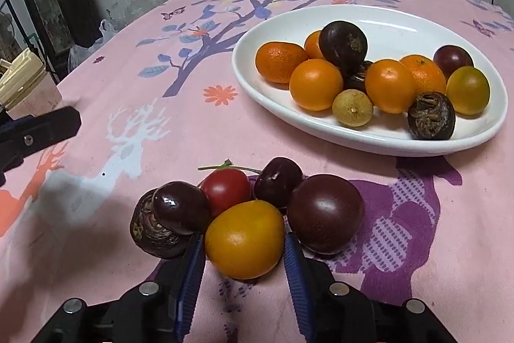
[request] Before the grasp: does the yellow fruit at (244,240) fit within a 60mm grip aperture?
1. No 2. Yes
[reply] 2
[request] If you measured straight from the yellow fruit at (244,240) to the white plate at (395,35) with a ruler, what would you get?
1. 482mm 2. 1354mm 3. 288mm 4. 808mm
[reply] 3
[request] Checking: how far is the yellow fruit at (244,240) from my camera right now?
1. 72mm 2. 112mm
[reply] 2
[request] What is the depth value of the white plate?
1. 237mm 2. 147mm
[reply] 1
